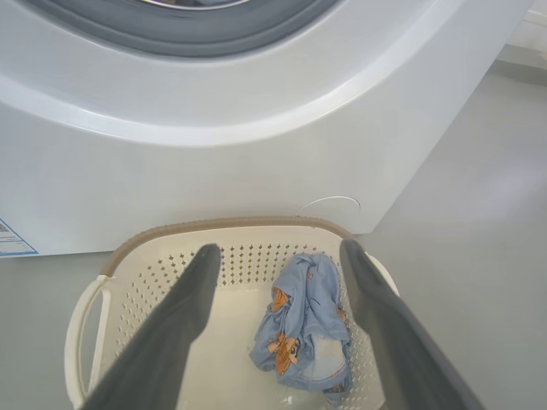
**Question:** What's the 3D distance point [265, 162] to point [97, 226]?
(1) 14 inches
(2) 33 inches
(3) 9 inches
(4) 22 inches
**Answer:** 3

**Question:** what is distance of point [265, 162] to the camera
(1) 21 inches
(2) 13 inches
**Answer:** 2

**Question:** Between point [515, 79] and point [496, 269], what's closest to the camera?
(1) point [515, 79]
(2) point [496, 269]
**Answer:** 2

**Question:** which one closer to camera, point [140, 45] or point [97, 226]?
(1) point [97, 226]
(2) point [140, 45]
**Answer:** 2

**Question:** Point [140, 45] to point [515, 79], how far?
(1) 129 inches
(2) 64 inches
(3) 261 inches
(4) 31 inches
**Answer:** 2

